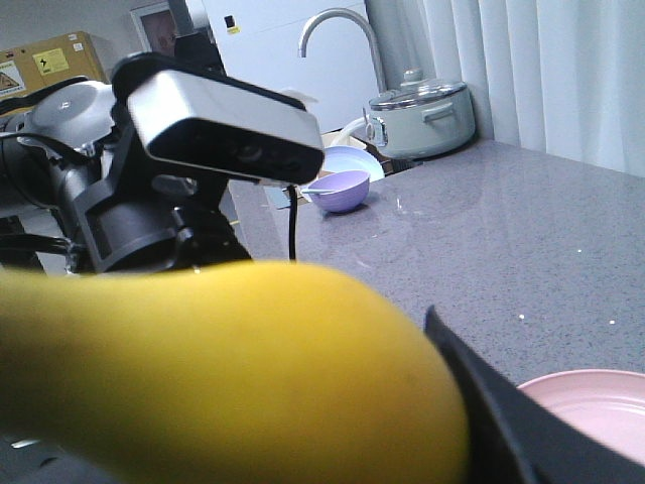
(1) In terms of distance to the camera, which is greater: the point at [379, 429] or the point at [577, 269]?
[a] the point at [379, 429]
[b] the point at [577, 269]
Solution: b
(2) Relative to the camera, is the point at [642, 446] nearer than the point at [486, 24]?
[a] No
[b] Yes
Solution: b
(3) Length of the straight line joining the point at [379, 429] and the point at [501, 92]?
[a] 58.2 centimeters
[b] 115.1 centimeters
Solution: b
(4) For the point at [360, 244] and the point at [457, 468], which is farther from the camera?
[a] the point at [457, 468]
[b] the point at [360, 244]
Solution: b
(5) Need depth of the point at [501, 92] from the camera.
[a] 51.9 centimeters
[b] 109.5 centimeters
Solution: b
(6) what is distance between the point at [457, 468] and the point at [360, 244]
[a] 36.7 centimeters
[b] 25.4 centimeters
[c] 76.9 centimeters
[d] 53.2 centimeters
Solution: c
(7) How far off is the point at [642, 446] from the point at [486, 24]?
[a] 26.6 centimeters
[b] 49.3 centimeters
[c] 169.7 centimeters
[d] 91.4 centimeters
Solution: d
